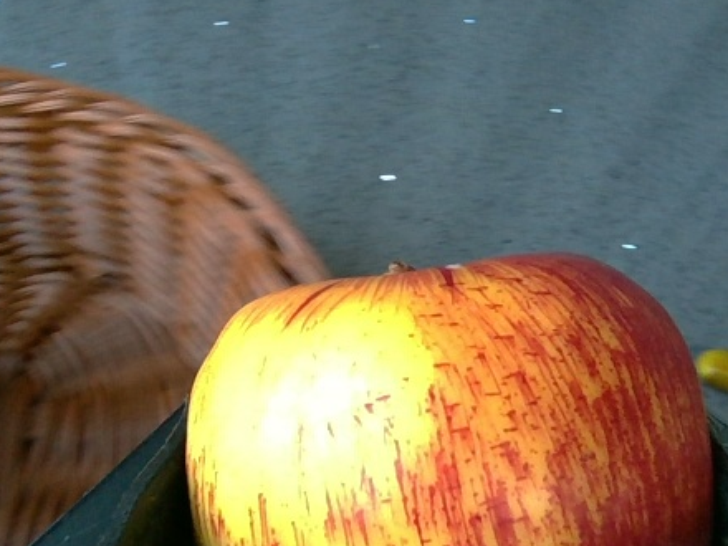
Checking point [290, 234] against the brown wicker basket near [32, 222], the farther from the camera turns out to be the brown wicker basket near [32, 222].
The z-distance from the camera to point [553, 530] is 63 mm.
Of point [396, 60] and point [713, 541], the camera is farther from point [396, 60].
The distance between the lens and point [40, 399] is 209 mm.
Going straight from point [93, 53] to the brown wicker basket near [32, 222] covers 133 mm.
